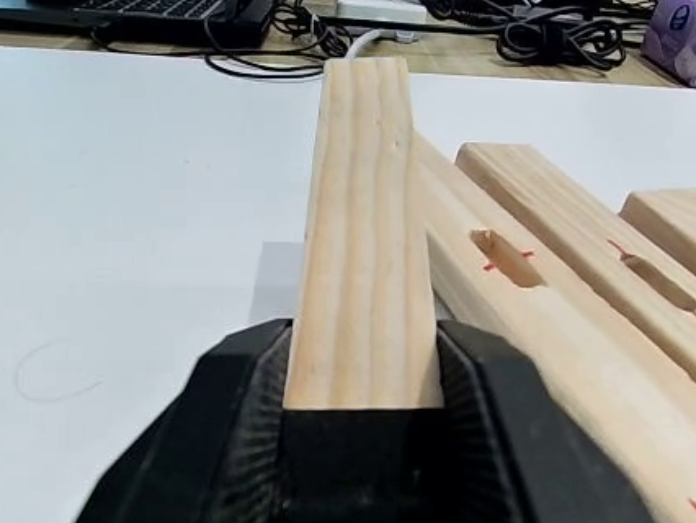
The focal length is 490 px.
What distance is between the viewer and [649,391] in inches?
4.45

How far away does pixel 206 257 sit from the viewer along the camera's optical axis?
19.4 cm

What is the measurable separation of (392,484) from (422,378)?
21 mm

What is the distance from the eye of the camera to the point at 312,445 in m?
0.083

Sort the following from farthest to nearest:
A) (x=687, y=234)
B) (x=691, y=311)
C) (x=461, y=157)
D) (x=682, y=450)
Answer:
(x=461, y=157), (x=687, y=234), (x=691, y=311), (x=682, y=450)

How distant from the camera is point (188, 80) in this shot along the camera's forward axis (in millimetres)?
358

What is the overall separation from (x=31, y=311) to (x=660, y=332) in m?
0.196

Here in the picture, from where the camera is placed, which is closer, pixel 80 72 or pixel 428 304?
pixel 428 304

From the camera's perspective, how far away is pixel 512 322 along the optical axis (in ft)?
0.444

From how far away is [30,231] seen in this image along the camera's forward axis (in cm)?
20.2

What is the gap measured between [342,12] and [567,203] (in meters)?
0.411

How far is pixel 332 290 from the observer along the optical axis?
0.112m

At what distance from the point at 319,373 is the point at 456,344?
27mm

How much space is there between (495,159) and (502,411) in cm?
18.2

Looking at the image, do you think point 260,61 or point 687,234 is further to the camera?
point 260,61

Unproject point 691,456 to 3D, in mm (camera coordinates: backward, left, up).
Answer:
(-96, -71, -40)

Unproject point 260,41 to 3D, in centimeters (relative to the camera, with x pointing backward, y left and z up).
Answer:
(-46.3, 7.6, 19.0)

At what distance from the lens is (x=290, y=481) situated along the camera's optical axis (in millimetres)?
79

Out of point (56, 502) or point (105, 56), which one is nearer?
point (56, 502)

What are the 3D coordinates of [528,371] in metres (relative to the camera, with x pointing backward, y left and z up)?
(-0.072, -0.027, -0.016)

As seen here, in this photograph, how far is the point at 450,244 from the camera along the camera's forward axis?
0.167 m

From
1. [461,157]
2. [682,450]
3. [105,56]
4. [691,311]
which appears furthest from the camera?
[105,56]

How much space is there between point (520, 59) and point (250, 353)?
496mm
